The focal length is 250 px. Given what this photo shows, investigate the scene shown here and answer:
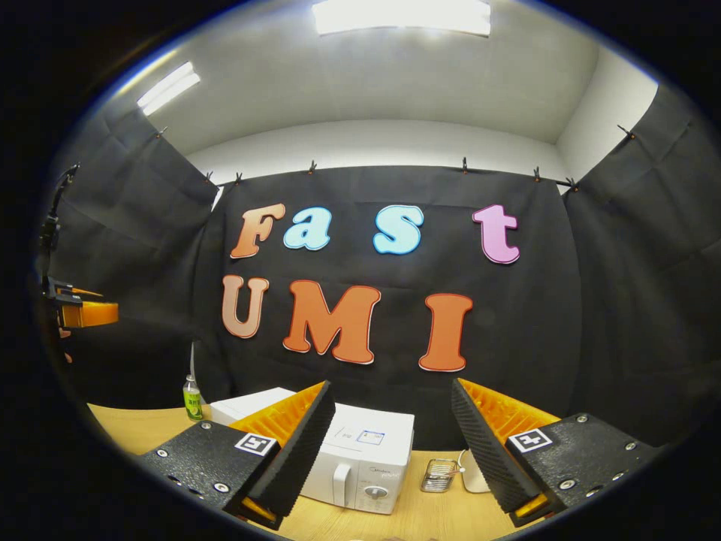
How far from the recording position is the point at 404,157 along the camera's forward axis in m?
1.770

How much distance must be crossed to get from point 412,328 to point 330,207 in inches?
26.35

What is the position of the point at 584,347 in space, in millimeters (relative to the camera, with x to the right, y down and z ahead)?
(783, 311, 524)

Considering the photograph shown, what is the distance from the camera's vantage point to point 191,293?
100.1cm

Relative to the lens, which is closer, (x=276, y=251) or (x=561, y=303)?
(x=561, y=303)

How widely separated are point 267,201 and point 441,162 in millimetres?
1396

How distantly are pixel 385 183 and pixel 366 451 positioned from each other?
1.073 m

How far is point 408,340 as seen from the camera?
74.3 cm

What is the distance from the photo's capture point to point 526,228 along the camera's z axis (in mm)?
786

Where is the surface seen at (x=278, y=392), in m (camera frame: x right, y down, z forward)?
(-0.251, 0.395, 0.586)

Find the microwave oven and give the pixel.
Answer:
(358, 458)

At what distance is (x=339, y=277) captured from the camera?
2.848 feet

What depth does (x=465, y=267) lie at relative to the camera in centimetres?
78.2

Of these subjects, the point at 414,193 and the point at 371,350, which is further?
the point at 414,193

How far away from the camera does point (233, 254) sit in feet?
3.416

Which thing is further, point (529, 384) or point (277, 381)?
point (277, 381)

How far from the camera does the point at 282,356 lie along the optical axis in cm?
82.2

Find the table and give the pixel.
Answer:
(433, 518)

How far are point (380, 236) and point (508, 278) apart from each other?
0.509 meters
